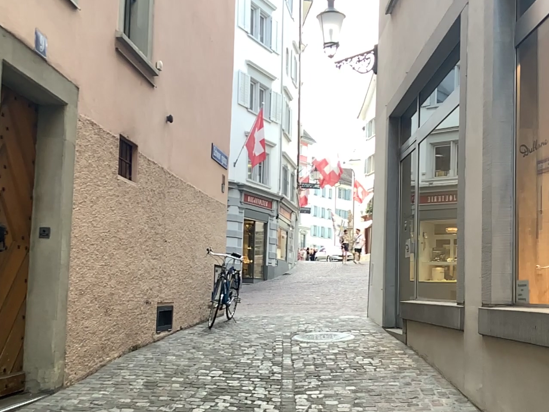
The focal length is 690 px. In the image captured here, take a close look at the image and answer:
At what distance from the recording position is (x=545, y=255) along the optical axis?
14.7 feet

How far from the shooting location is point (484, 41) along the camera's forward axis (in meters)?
4.70

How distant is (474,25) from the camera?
4.81 meters

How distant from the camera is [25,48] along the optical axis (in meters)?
4.69

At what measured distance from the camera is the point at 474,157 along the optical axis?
4.70 meters

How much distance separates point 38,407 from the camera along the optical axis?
4459 mm

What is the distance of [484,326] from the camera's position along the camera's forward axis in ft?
14.5

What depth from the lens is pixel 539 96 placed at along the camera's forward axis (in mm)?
4591

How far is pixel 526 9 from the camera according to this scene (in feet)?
15.0
